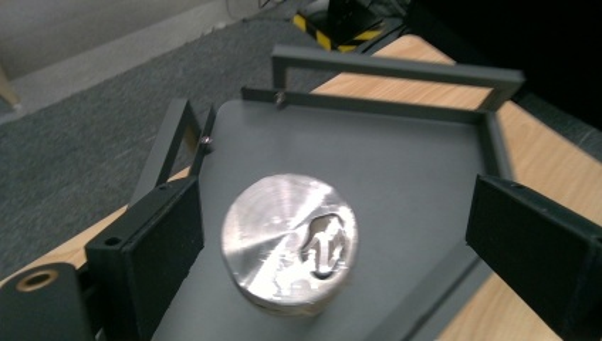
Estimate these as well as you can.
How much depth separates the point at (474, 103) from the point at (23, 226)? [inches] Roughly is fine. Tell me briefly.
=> 24 in behind.
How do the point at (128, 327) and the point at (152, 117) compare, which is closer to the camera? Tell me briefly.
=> Closer: the point at (128, 327)
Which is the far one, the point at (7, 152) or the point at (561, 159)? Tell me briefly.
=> The point at (7, 152) sits farther back.
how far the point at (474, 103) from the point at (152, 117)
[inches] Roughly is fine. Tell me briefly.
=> The distance is about 55 in.
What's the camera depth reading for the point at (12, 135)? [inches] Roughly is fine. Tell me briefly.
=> Its depth is about 54 in.
